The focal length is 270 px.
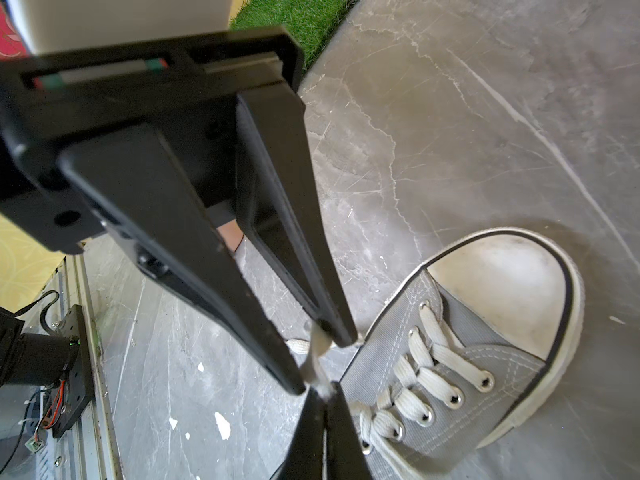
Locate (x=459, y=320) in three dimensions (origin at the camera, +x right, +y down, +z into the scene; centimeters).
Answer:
(7.6, 4.1, 14.7)

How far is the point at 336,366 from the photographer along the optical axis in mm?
214

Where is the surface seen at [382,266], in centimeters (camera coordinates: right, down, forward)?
(5.3, 2.1, 22.7)

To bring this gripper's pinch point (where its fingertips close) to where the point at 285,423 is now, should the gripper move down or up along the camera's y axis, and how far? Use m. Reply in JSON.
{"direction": "down", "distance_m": 0.087}

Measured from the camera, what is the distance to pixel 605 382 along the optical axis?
14.0 centimetres

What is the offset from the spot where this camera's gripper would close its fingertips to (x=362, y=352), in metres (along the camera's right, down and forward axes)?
(0.028, 0.019, 0.086)

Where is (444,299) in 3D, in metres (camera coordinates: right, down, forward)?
(0.072, 0.032, 0.157)

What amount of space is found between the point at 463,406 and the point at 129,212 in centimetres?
15.6

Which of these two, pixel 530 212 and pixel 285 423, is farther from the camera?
pixel 285 423

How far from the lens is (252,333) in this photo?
2.99 inches

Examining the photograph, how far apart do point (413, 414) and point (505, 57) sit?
28.8 cm

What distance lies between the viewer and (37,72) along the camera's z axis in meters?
0.07

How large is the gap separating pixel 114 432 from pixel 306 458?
0.39 m

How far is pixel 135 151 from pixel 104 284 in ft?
1.77

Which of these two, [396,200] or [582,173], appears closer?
[582,173]

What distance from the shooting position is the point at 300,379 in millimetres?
83

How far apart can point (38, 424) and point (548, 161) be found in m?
0.64

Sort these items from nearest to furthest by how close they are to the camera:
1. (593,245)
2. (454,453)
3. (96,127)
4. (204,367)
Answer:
(96,127), (454,453), (593,245), (204,367)

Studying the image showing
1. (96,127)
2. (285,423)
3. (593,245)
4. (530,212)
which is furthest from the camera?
(285,423)

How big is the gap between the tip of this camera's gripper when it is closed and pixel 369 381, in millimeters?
88

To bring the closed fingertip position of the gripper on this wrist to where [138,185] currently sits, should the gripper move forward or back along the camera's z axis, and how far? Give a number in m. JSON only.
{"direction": "back", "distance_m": 0.027}

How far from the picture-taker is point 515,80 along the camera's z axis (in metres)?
0.23

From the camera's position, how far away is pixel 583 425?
138 millimetres

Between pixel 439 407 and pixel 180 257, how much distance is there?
0.13 metres

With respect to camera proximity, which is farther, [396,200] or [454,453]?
[396,200]

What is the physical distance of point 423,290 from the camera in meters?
0.17

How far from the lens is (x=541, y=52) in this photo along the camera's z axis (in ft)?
0.75
